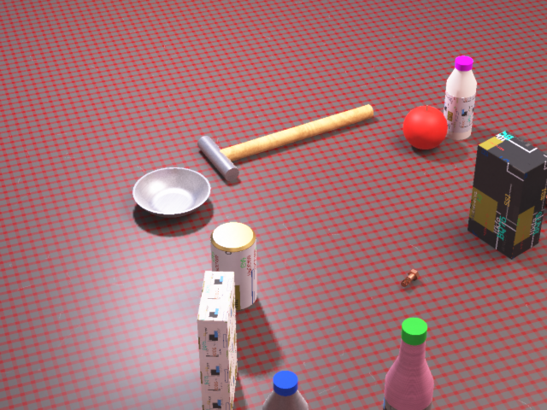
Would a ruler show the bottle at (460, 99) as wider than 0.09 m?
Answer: no
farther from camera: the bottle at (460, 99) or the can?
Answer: the bottle
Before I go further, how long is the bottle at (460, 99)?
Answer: 0.15 m
